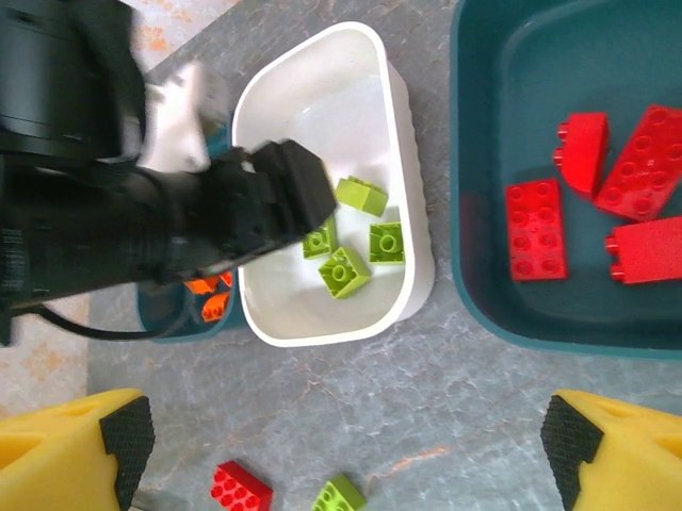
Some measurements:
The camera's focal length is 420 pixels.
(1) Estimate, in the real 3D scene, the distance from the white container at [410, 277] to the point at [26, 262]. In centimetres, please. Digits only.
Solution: 19.5
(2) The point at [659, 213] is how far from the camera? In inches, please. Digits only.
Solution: 9.2
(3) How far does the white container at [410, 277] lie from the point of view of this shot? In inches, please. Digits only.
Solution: 10.4
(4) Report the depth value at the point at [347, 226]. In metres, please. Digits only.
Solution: 0.374
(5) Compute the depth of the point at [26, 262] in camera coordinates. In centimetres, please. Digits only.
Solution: 14.9
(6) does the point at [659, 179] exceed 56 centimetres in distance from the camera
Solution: no
